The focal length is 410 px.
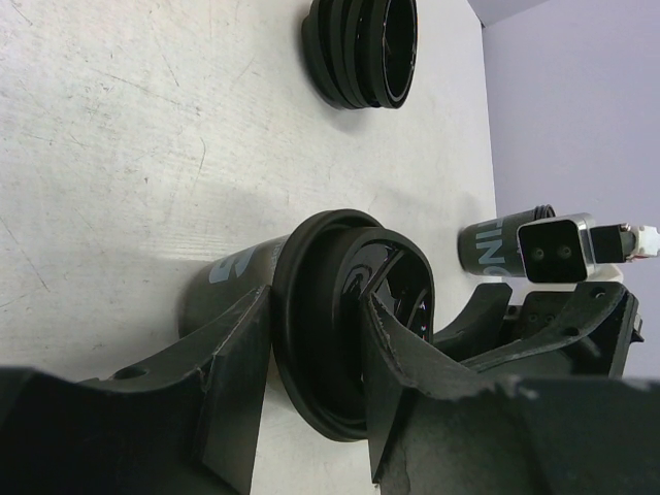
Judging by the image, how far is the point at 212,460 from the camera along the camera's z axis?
77 millimetres

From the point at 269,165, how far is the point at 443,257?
280 millimetres

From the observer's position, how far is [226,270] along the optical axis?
0.188 m

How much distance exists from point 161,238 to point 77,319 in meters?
0.053

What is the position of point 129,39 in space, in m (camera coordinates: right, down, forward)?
(-0.098, -0.104, 0.197)

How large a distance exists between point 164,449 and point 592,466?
0.053m

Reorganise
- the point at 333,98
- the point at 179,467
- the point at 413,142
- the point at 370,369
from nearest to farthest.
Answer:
the point at 179,467 < the point at 370,369 < the point at 333,98 < the point at 413,142

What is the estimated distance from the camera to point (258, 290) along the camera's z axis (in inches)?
5.57

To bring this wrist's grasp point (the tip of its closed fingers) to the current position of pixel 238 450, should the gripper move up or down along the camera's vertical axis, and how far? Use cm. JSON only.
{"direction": "down", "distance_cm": 3.1}

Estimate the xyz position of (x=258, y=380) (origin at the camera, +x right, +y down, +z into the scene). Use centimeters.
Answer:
(-2.1, 3.8, 12.1)

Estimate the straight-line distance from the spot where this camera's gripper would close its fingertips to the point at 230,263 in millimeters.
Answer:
60

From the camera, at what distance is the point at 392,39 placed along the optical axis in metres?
0.318

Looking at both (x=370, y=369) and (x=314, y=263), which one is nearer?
(x=370, y=369)

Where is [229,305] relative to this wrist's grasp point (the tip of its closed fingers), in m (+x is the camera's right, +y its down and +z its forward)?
(-0.038, 0.006, 0.026)

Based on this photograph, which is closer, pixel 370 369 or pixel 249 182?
pixel 370 369

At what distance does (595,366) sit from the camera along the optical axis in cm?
18.6

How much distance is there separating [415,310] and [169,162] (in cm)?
14.3

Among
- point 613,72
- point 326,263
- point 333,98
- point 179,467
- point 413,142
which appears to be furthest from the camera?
point 613,72

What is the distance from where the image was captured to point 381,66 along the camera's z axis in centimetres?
27.1

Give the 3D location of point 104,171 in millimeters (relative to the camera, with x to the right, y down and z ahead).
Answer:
(-101, -36, 182)

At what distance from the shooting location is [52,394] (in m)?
0.038

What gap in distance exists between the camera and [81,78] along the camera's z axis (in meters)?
0.178

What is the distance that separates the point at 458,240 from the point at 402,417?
48.4 cm

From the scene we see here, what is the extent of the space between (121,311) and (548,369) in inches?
7.69

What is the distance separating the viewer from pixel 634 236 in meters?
0.239

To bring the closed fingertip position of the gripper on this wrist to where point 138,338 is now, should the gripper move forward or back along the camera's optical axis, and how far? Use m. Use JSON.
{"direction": "forward", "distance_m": 0.038}

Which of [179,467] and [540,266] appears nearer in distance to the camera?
[179,467]
